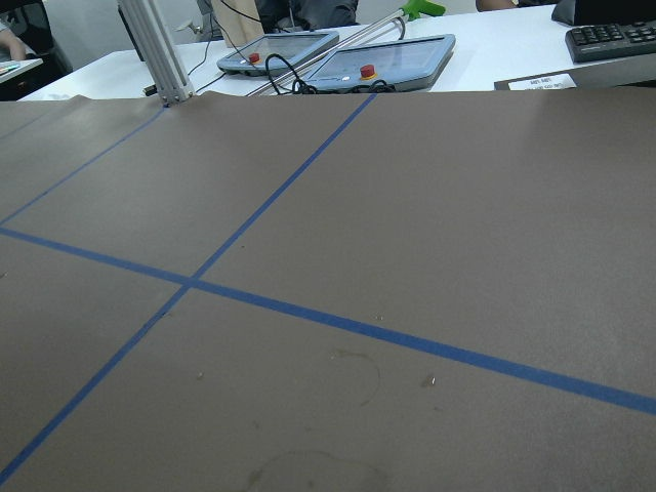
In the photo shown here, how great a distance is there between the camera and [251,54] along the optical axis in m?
1.216

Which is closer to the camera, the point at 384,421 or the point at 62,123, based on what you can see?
the point at 384,421

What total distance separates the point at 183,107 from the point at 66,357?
21.71 inches

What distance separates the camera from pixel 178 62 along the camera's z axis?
2.692ft

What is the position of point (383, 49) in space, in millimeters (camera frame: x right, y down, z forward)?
(121, -423, 1028)

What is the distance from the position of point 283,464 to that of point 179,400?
0.100 m

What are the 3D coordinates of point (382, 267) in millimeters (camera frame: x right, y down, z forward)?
(45, 19, 394)

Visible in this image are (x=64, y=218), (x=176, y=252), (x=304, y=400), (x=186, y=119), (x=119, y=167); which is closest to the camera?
(x=304, y=400)

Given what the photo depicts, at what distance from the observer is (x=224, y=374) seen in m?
0.348

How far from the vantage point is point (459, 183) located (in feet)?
1.499

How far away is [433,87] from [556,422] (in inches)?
28.60

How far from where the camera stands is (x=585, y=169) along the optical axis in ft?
1.394

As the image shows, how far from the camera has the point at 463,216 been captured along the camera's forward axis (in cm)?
41.7

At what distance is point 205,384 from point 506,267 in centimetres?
24.1

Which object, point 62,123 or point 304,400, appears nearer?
point 304,400

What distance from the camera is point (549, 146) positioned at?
1.533ft

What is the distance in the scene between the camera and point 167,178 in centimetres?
63.0

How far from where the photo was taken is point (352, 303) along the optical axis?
0.370m

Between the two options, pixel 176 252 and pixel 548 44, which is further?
pixel 548 44

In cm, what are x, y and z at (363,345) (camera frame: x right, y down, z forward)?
(2.5, 7.2, 33.6)

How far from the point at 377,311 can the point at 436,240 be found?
8.9cm

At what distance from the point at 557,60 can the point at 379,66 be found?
1.071 feet

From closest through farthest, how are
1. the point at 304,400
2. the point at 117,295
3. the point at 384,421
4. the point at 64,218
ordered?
the point at 384,421
the point at 304,400
the point at 117,295
the point at 64,218
